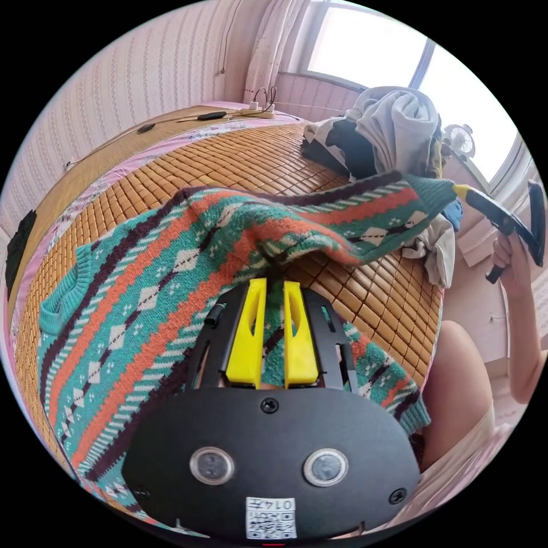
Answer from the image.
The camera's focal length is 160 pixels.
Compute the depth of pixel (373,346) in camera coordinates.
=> The camera sees pixel (373,346) at a depth of 18.2 cm.
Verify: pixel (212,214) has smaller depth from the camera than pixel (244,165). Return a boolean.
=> true
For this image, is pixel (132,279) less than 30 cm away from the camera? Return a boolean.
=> true
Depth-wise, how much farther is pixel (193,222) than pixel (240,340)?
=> Measured from the camera, pixel (193,222) sits behind pixel (240,340) by 13.9 cm.
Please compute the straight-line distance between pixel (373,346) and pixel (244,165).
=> In the real scene, pixel (373,346) and pixel (244,165) are separated by 46.3 cm, point to point.
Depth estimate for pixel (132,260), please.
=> From where the picture was taken, pixel (132,260) is about 18.9 cm away.
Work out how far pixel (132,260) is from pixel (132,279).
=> A string stretched from pixel (132,260) to pixel (132,279) would measure 3.3 cm.
